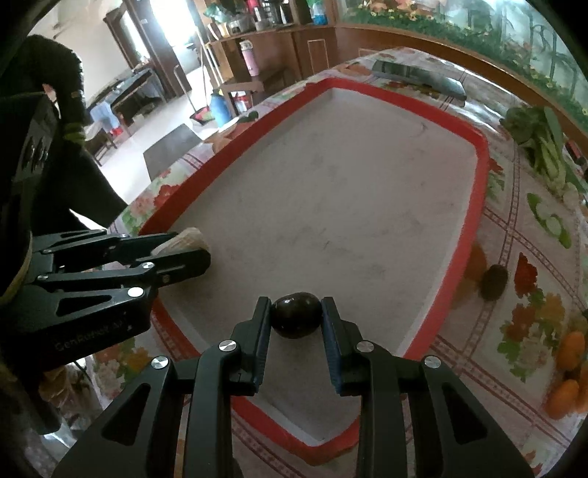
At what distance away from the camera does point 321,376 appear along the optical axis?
0.370ft

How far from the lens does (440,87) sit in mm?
231

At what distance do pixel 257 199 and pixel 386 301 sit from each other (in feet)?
0.408

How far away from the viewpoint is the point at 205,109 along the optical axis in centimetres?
175.8

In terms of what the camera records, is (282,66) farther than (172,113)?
No

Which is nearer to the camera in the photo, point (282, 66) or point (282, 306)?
point (282, 306)

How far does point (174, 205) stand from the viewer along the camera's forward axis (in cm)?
17.2

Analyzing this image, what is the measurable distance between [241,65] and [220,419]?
2170 mm

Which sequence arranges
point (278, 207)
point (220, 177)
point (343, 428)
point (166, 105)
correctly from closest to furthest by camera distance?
point (343, 428), point (278, 207), point (220, 177), point (166, 105)

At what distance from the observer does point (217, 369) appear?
6.4 cm

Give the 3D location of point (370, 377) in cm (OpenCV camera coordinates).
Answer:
(2.5, 4.3, 6.1)

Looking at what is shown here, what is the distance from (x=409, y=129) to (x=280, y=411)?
271 mm

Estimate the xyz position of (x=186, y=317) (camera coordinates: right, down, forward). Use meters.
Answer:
(-0.075, 0.051, 0.143)

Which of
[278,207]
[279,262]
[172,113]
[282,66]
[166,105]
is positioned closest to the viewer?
[279,262]

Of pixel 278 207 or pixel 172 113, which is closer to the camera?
pixel 278 207

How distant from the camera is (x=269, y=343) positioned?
0.127 meters

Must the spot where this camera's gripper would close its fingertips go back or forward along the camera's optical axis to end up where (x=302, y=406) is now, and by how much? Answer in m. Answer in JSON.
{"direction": "back", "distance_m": 0.023}

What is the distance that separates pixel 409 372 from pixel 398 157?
0.581ft

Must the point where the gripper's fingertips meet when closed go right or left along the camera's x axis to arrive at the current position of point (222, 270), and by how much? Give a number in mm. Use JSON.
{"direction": "left", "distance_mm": 51}

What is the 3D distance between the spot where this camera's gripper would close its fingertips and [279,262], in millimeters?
35

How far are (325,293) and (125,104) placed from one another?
395.4 cm

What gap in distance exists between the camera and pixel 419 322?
0.116 metres

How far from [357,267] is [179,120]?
8.949ft

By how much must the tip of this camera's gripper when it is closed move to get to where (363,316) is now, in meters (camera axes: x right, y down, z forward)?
(0.041, 0.006, -0.004)

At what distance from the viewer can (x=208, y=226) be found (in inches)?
6.97

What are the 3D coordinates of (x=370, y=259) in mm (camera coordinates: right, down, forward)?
(51, 9, 141)

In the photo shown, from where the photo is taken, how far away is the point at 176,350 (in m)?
0.135
